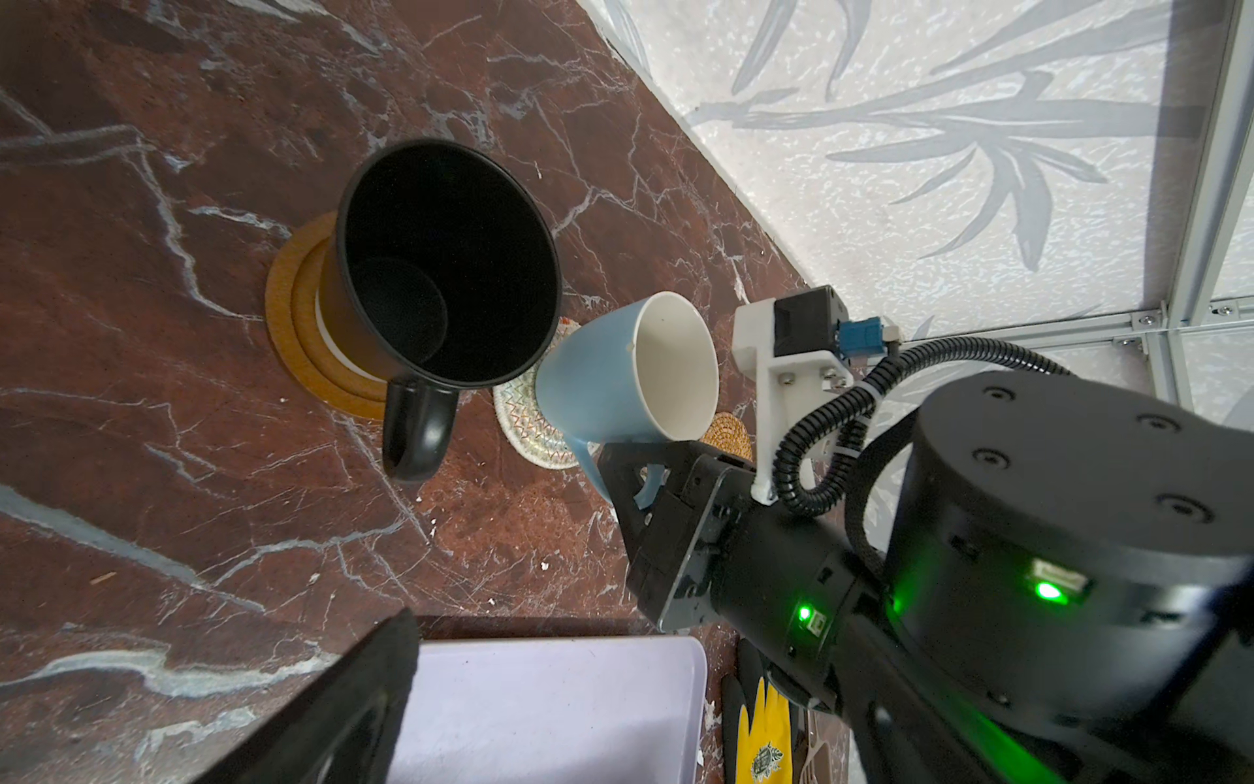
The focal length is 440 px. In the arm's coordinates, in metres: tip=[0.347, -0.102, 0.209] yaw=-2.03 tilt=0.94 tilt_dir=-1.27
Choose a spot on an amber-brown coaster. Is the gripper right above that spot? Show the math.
Amber-brown coaster: at (291, 319)
Where the gripper would land: (354, 531)
Gap right in the image ≈ -0.037 m
Gap up in the image ≈ 0.099 m
Image right, in the arm's axes = (cos(yaw), sin(yaw)) = (cos(-2.03), sin(-2.03)) = (-0.443, -0.896)
Image up, in the arm's axes = (-sin(yaw), cos(yaw)) = (0.896, -0.443)
Move = gap right * image right + gap up * image up = -0.037 * (-0.443, -0.896) + 0.099 * (0.896, -0.443) = (0.105, -0.011) m
New position = tip + move = (0.347, -0.102) + (0.105, -0.011) = (0.452, -0.113) m
Distance to move = sqrt(0.105^2 + (-0.011)^2) = 0.106 m
Lined up (within 0.02 m)? 0.106 >= 0.02, so no
